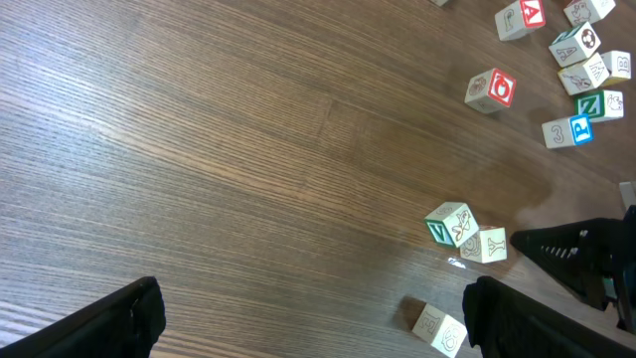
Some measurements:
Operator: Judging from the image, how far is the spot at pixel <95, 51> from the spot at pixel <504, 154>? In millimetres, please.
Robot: 384 mm
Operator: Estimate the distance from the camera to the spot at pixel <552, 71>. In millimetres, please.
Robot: 372 mm
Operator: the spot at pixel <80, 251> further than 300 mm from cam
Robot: no
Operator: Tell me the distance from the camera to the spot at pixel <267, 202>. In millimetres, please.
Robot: 266 mm
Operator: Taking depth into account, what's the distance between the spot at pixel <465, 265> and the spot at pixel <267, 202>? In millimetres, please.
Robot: 209 mm
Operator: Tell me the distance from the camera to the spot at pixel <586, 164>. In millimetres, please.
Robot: 383 mm
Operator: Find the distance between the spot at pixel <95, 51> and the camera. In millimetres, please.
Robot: 232 mm
